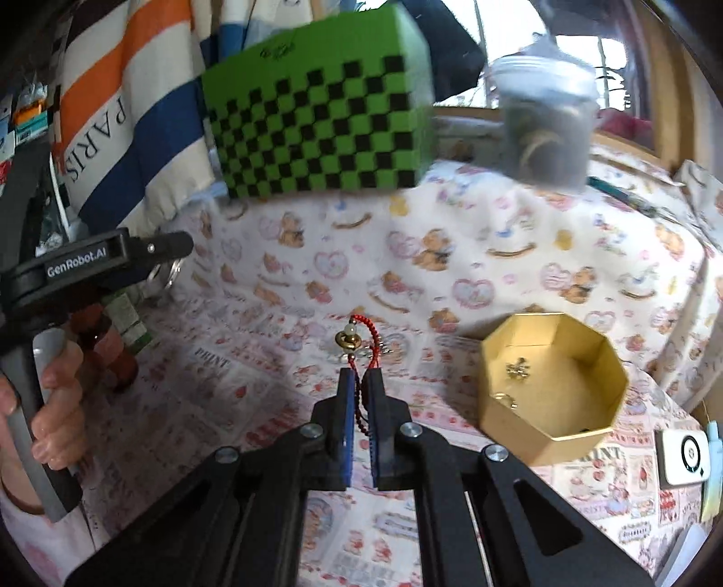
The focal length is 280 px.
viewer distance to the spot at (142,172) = 7.8 in
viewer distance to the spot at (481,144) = 9.1 in
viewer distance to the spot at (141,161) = 7.5 in
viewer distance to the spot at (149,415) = 7.7 in
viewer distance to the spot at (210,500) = 1.8 in
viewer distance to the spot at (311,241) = 9.9 in
